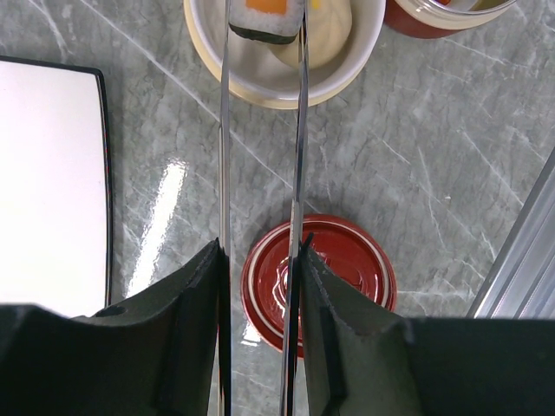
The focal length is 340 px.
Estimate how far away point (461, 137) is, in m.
0.28
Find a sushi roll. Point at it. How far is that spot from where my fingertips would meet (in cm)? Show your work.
Where the fingertips would meet: pixel (262, 250), depth ≈ 14.9 cm
Sushi roll: pixel (272, 22), depth ≈ 17.2 cm
Ahead = object depth - fingertip depth = 17.2 - 14.9 = 2.3 cm
Right of the fingertips ≈ 0.4 cm
Down from the fingertips ≈ -11.4 cm
Total distance = sqrt(ahead^2 + right^2 + down^2) = sqrt(2.3^2 + 0.4^2 + (-11.4)^2) = 11.6 cm
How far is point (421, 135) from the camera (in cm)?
27.0
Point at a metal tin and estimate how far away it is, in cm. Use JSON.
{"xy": [353, 255], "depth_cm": 25.8}
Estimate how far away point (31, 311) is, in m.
0.04
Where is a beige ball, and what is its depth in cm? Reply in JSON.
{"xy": [330, 19], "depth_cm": 19.7}
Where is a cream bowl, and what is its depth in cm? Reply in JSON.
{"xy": [261, 80], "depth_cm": 20.9}
